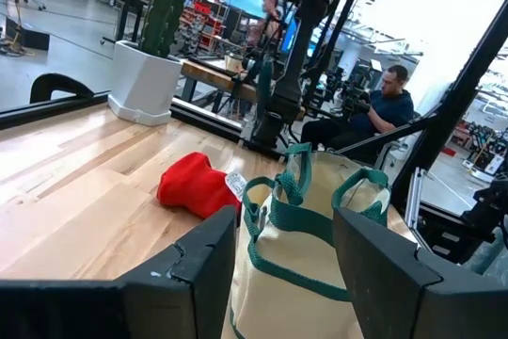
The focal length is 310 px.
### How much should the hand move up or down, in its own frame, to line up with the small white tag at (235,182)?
down: 9.0 centimeters

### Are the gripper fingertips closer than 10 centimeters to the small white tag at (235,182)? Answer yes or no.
no

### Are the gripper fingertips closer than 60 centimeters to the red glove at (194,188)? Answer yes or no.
yes

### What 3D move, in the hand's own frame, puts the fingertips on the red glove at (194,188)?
left: 9.3 centimeters, down: 10.0 centimeters, forward: 26.8 centimeters

